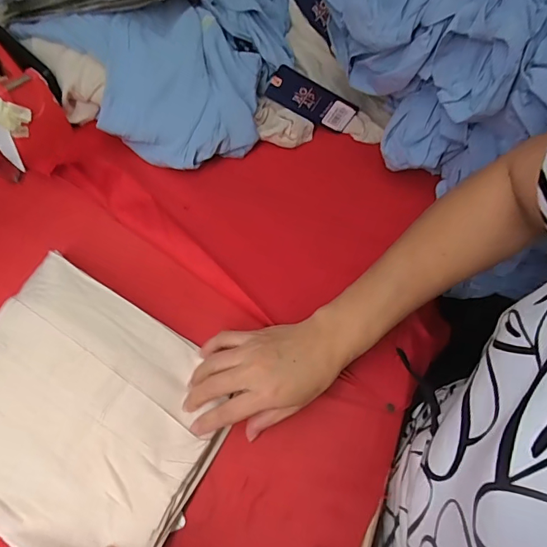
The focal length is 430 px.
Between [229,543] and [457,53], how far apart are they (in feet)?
1.615

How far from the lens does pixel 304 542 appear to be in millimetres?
367

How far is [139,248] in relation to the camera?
473 mm

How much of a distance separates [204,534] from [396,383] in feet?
0.762

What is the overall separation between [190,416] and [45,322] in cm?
16.0

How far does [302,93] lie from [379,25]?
0.420 ft

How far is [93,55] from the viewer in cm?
48.6

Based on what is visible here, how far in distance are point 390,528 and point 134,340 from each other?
0.292 metres

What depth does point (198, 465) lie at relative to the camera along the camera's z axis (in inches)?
14.16

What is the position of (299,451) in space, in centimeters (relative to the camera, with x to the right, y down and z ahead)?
(2.4, 16.9, 39.9)

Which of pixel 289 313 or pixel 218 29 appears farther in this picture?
pixel 218 29

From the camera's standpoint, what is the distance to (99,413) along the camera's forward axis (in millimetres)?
366

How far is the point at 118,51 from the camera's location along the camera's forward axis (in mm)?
487

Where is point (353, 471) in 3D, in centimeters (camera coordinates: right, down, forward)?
(7.5, 18.8, 40.3)

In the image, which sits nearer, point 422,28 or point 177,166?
point 422,28

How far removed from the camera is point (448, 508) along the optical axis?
260 mm

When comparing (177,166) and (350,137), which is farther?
(350,137)

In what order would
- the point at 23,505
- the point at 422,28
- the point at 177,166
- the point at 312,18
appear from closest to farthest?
the point at 23,505, the point at 422,28, the point at 177,166, the point at 312,18

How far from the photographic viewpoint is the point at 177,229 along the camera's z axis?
19.08 inches

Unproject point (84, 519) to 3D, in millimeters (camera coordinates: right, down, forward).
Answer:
(-154, 201, 328)

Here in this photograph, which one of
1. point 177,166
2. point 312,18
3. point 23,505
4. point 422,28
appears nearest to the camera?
point 23,505

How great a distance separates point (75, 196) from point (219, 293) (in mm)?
205

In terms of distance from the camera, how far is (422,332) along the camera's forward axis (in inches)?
18.27
